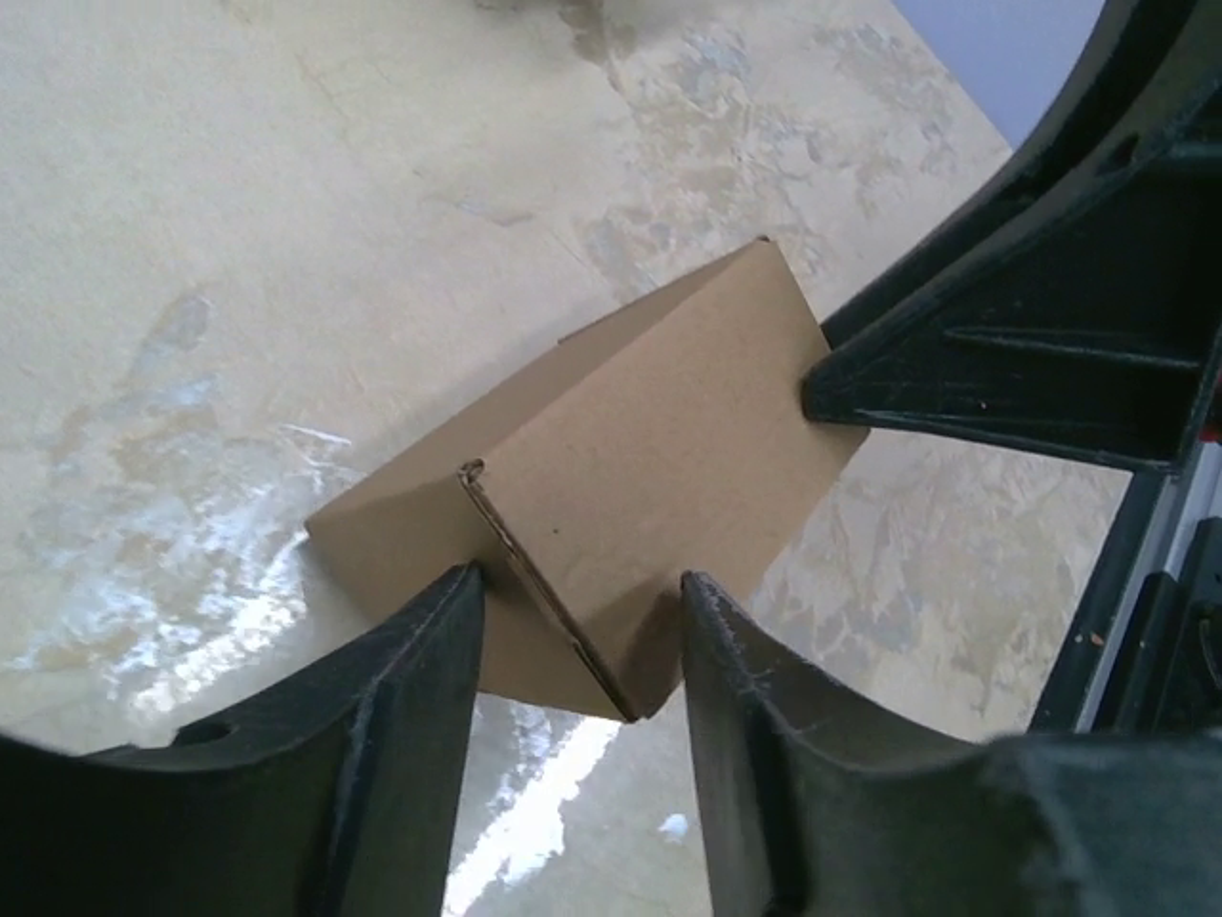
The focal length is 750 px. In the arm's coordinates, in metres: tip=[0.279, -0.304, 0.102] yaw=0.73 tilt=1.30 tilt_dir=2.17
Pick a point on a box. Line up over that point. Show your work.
Box: pixel (652, 453)
Where the gripper would land: (582, 587)
Offset right in the image ≈ 0.011 m
Offset up in the image ≈ 0.027 m
Image right, in the arm's axes = (cos(yaw), sin(yaw)) = (cos(0.73), sin(0.73)) = (0.745, 0.667)
Image up, in the arm's axes = (-sin(yaw), cos(yaw)) = (-0.667, 0.745)
Move = offset right * image right + offset up * image up = 0.011 * (0.745, 0.667) + 0.027 * (-0.667, 0.745) = (-0.010, 0.027) m
Target = tip + move = (0.279, -0.304) + (-0.010, 0.027) = (0.269, -0.277) m
Distance to move = sqrt((-0.010)^2 + 0.027^2) = 0.029 m
Lined up before the move (within 0.02 m)? 0.029 >= 0.02, so no
